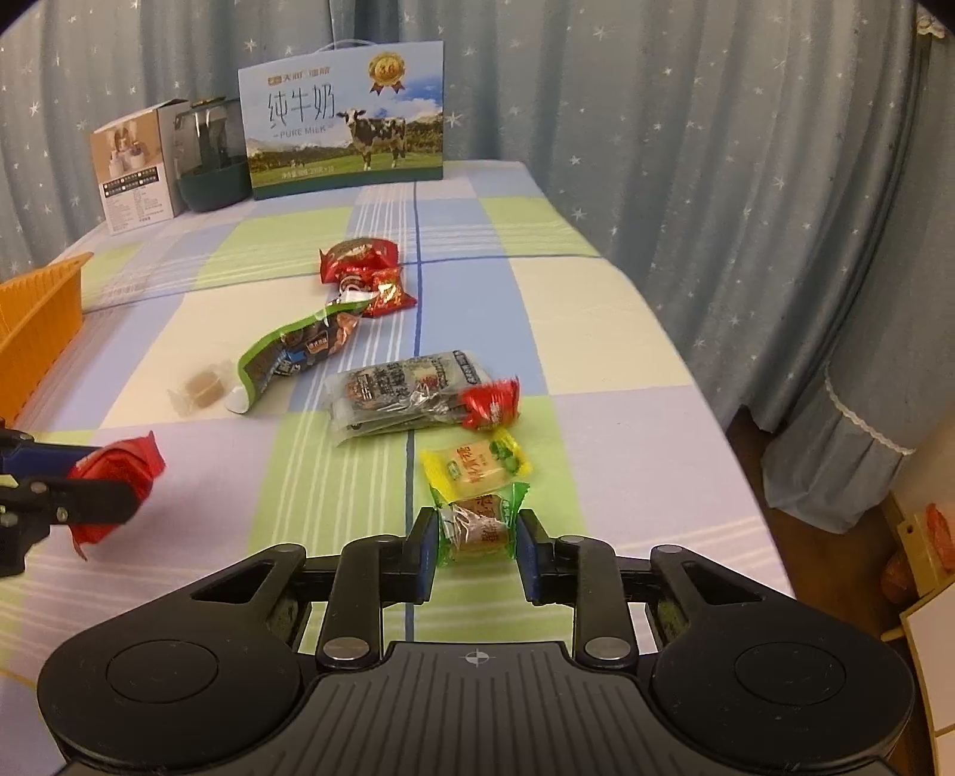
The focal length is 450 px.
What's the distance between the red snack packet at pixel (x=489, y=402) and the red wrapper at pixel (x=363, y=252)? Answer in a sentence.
I'd say 0.20 m.
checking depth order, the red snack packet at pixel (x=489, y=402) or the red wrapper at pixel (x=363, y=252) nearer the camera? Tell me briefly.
Closer: the red snack packet
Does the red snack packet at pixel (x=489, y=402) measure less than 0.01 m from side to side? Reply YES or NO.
NO.
